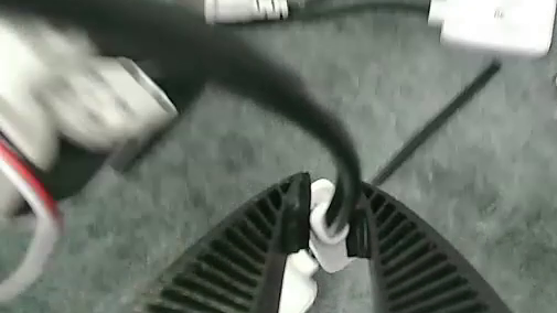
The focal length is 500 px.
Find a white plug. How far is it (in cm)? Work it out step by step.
Location: (493, 15)
Opposite edges: (430, 7), (554, 24)
Size in the image = sqrt((554 - 430)^2 + (24 - 7)^2) = 125 px
Physical size: about 5.7 cm
Distance from the camera = focal length * physical size / size in the image = 500 * 5.7 / 125 = 22.8 cm
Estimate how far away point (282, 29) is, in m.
0.264
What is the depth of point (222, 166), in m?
0.238
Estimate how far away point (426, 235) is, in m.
0.107
